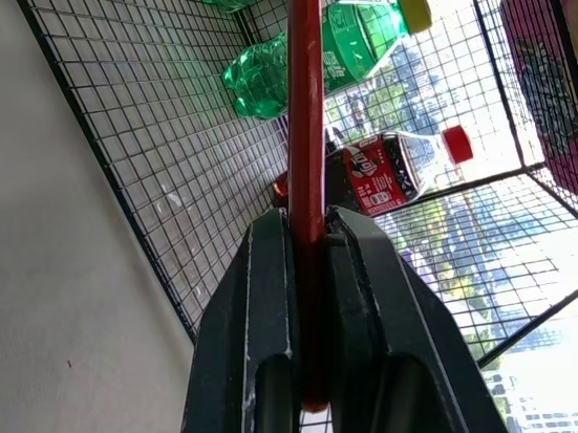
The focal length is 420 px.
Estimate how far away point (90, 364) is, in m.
0.148
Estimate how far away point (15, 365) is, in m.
0.124
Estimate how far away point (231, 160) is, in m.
0.295
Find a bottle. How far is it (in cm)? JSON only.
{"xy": [378, 173], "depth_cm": 31.2}
